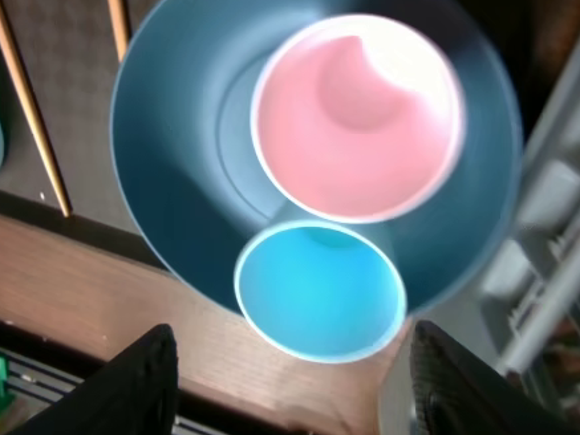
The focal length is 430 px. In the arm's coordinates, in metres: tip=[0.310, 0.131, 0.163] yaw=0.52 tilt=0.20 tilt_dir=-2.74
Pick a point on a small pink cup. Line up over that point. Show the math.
Small pink cup: at (360, 105)
Where the gripper would land: (327, 204)
Offset right in the image ≈ 0.008 m
Offset up in the image ≈ 0.026 m
Image right, in the arm's axes = (cos(yaw), sin(yaw)) = (cos(0.52), sin(0.52)) = (0.868, 0.497)
Image up, in the arm's axes = (-sin(yaw), cos(yaw)) = (-0.497, 0.868)
Move = offset right * image right + offset up * image up = 0.008 * (0.868, 0.497) + 0.026 * (-0.497, 0.868) = (-0.006, 0.027) m
New position = tip + move = (0.310, 0.131) + (-0.006, 0.027) = (0.304, 0.158) m
Length of the move = sqrt((-0.006)^2 + 0.027^2) = 0.028 m
Lined up before the move (within 0.02 m)? 0.028 >= 0.02, so no
